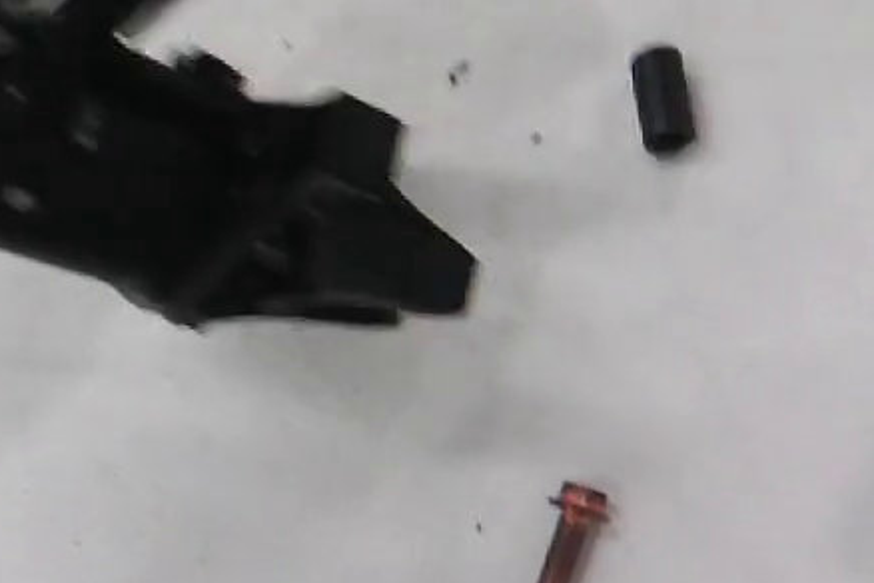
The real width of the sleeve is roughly 0.017 metres.
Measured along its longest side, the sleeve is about 0.035 metres.
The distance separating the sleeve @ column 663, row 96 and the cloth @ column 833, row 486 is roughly 0.132 metres.
